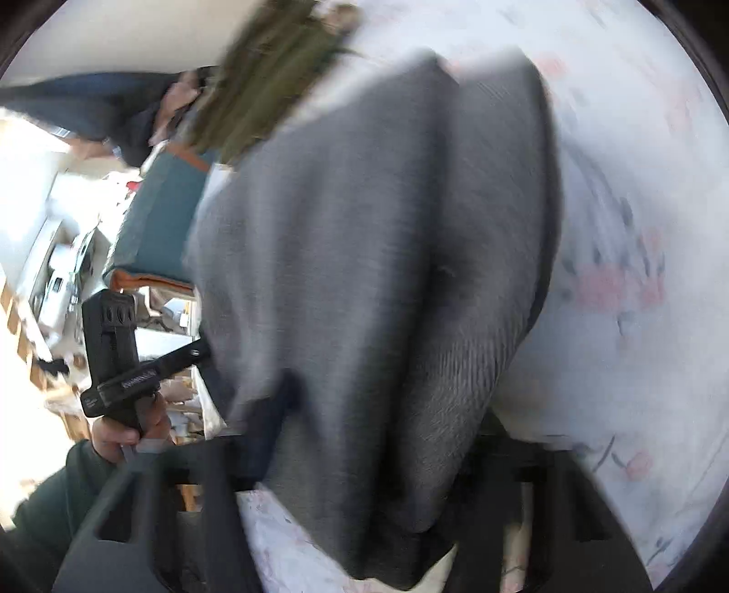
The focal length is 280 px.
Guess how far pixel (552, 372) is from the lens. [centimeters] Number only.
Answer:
9.8
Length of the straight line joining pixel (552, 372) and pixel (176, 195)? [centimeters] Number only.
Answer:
80.8
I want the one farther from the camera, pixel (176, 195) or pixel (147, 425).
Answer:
pixel (176, 195)
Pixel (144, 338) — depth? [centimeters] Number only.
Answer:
190.5
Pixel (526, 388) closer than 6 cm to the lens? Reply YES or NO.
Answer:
NO
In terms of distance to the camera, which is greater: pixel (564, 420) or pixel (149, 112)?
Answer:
pixel (149, 112)
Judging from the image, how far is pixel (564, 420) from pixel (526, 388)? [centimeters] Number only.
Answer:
2.5
